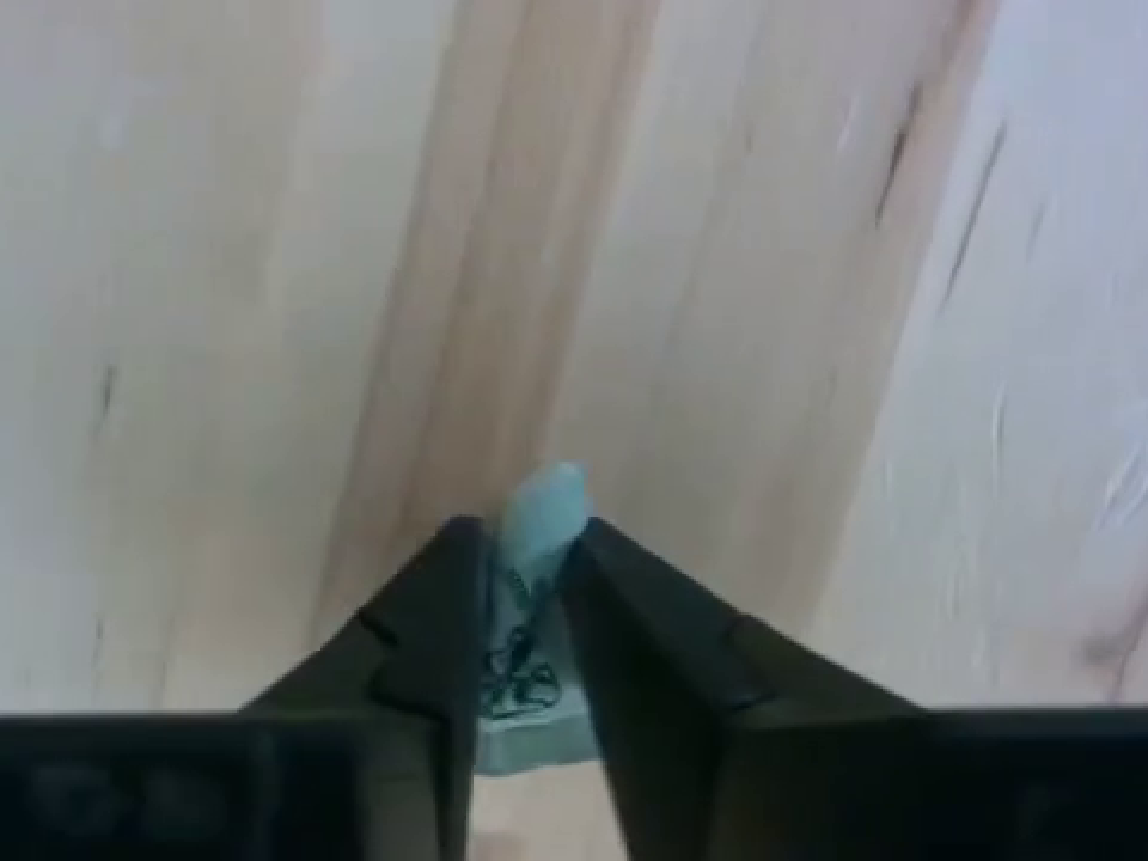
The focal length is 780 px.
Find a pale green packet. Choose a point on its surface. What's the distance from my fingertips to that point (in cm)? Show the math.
Where the fingertips would meet: pixel (544, 559), depth: about 10.9 cm
Pale green packet: pixel (534, 709), depth: about 9.9 cm
Ahead = object depth - fingertip depth = 9.9 - 10.9 = -1.0 cm
Right of the fingertips: about -0.2 cm
Down from the fingertips: about 1.7 cm
Distance = sqrt(ahead^2 + right^2 + down^2) = sqrt((-1.0)^2 + (-0.2)^2 + 1.7^2) = 2.0 cm
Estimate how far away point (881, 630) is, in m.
0.108
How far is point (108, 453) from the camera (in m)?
0.109
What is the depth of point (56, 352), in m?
0.109
